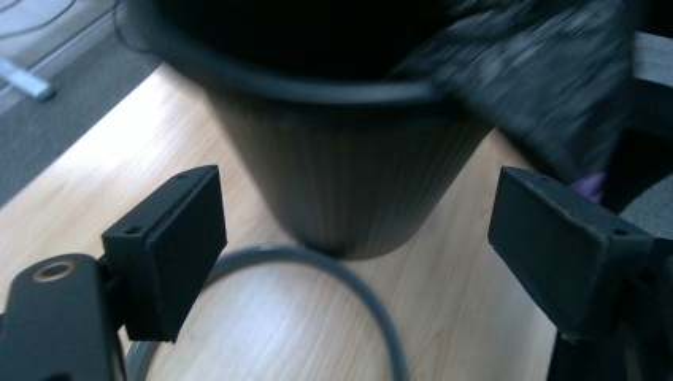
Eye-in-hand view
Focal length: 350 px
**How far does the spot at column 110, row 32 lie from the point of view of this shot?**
Roughly 155.3 cm from the viewpoint.

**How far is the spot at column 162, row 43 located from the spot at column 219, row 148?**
Best guess: 29.7 cm.

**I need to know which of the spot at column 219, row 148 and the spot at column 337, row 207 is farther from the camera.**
The more distant is the spot at column 219, row 148.

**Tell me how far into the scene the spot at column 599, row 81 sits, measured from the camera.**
That's 14.8 cm.

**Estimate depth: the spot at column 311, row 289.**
35.4 cm from the camera.

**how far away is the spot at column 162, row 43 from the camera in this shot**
I'd estimate 15.5 cm.

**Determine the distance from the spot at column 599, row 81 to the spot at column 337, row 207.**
16.2 cm

